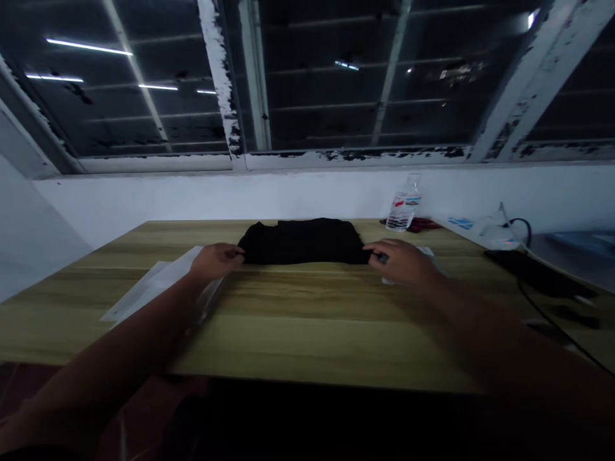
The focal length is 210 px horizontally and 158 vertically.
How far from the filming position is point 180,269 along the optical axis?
46.2 centimetres

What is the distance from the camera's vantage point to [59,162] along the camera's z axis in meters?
0.748

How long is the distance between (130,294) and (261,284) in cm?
28.0

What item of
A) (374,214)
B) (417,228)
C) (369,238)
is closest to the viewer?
(369,238)

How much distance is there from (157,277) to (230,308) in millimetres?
217

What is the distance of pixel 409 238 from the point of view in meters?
0.668

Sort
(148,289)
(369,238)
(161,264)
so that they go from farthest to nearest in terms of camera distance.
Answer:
(369,238)
(161,264)
(148,289)

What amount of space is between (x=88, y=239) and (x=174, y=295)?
88.3cm

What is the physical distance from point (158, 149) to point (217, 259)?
744 millimetres

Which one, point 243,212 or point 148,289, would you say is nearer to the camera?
point 148,289

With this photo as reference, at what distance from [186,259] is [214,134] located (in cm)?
58.3

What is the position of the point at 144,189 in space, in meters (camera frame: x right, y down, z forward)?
(-0.621, -0.206, 0.711)

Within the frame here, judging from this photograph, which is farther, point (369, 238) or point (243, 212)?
point (243, 212)

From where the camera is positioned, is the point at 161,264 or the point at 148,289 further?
the point at 161,264

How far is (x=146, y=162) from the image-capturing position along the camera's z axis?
752 mm

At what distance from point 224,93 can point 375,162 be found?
0.543 m

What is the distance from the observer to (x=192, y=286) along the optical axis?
1.165 ft

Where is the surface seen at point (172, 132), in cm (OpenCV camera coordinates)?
(-50.2, -48.2, 70.7)

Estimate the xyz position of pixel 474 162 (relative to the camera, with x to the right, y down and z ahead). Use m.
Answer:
(0.558, -0.307, 0.780)

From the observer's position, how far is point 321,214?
0.773 metres

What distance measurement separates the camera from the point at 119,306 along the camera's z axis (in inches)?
14.58

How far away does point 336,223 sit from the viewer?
2.209ft

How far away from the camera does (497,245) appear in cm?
63.0
